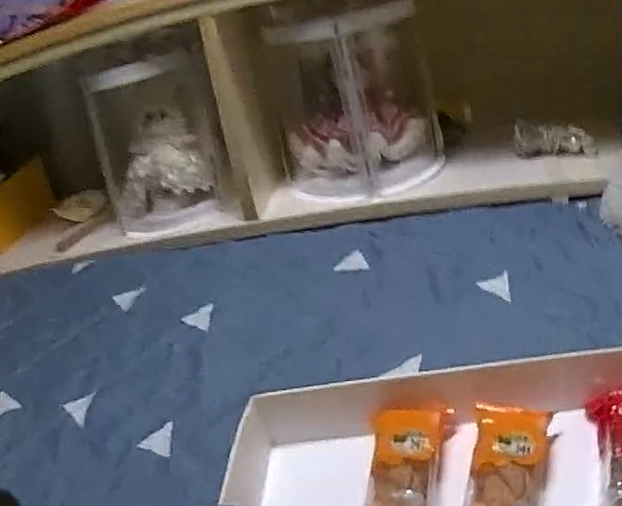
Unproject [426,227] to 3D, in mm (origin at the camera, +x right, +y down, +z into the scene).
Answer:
(122, -27, 722)

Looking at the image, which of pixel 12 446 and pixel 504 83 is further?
pixel 504 83

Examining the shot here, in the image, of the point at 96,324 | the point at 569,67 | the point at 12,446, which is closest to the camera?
the point at 12,446

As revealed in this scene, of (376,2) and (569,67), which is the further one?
(569,67)

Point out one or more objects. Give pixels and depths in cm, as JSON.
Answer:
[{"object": "white box", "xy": [253, 434], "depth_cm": 49.7}]

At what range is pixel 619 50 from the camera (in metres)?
0.875

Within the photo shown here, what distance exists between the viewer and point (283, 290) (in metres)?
0.688

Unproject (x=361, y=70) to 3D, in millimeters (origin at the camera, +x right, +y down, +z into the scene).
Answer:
(49, -204, 747)

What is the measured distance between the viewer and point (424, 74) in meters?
0.825

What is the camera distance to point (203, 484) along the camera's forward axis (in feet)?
1.658

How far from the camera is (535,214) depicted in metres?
0.696

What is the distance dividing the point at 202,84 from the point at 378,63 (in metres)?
0.212

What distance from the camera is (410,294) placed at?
63.5 cm

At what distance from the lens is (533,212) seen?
0.701 meters

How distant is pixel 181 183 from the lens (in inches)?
33.20

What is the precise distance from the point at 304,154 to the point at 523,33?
0.354m

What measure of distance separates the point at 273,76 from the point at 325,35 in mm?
124

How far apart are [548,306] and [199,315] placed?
13.42 inches
